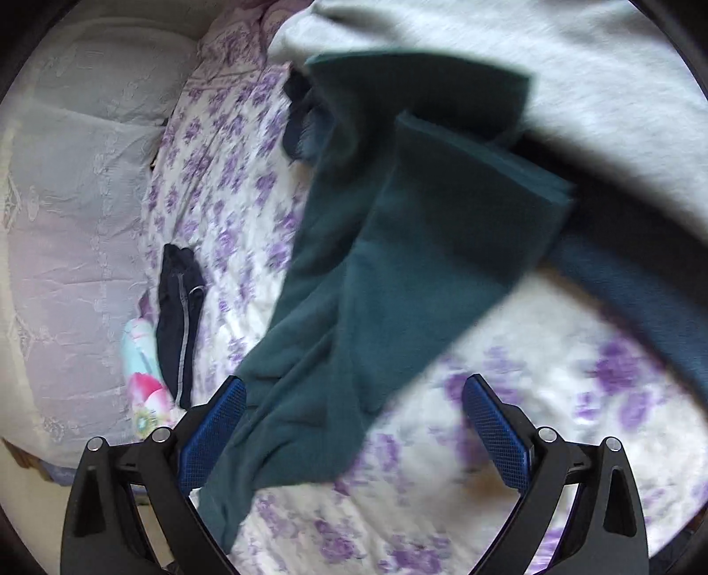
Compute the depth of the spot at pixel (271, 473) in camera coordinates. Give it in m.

Approx. 0.197 meters

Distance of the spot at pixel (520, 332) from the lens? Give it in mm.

Approx. 93 millimeters

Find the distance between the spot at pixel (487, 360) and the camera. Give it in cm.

Approx. 10.2 centimeters

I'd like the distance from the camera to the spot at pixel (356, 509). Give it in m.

Approx. 0.143 meters

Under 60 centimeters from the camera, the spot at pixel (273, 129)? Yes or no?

Yes

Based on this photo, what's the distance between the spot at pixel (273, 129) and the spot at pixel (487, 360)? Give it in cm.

Approx. 32.8 centimeters

